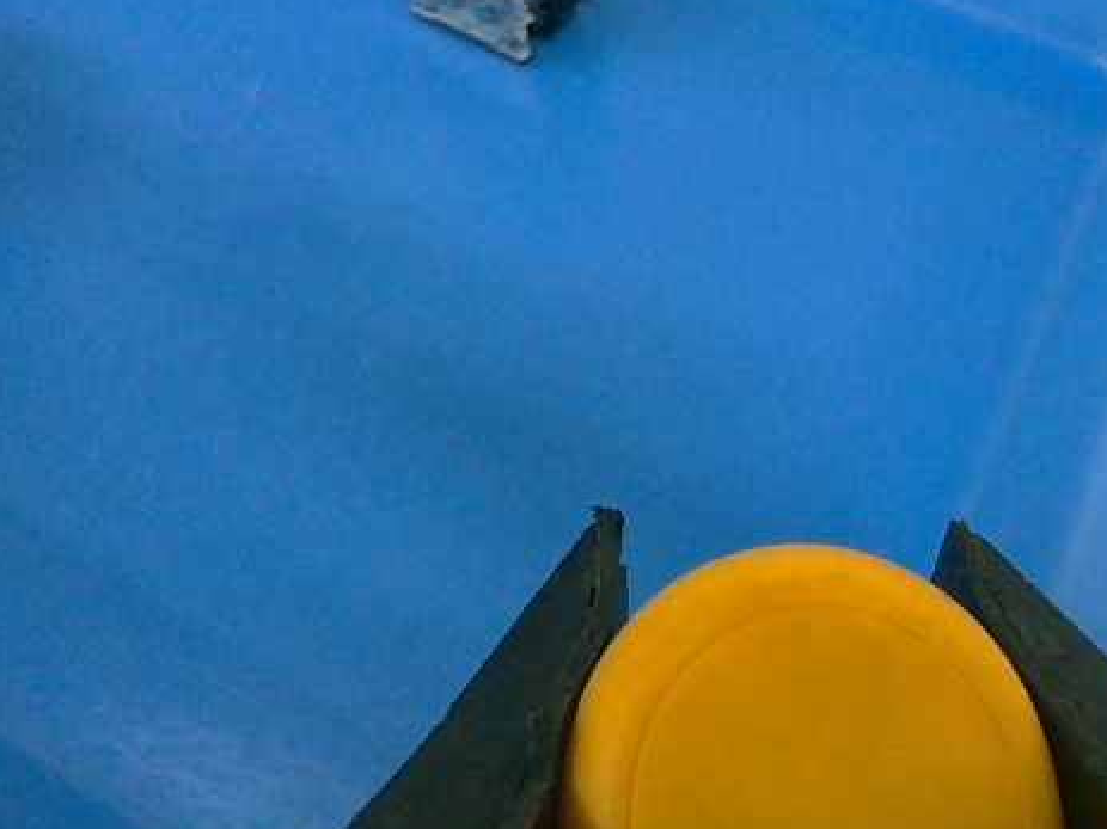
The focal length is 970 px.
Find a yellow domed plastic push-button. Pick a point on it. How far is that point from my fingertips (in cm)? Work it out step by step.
Where the fingertips would meet: at (781, 563), depth ≈ 10.1 cm
Yellow domed plastic push-button: at (802, 725), depth ≈ 7.2 cm
Ahead = object depth - fingertip depth = 7.2 - 10.1 = -2.9 cm
Right of the fingertips ≈ -0.1 cm
Down from the fingertips ≈ 0.5 cm
Straight-line distance = √(ahead² + right² + down²) = √((-2.9)² + (-0.1)² + 0.5²) = 2.9 cm
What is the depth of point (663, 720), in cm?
7.2
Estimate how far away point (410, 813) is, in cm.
6.3
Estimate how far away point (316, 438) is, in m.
0.17
